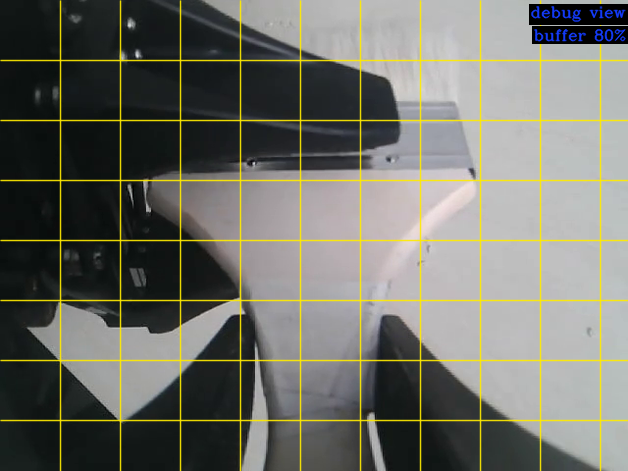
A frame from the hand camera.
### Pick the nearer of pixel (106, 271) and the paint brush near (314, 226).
The paint brush near (314, 226).

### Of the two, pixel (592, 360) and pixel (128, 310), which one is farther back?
Pixel (592, 360).

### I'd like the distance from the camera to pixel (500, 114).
Approx. 28.7 cm.

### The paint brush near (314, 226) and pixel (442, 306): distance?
Approx. 20.6 cm.

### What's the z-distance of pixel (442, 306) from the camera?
Approx. 29.1 cm.

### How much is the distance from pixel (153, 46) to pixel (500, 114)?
Approx. 22.7 cm.

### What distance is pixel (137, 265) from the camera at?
Approx. 14.2 cm.

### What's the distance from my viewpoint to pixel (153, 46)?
Approx. 11.8 cm.

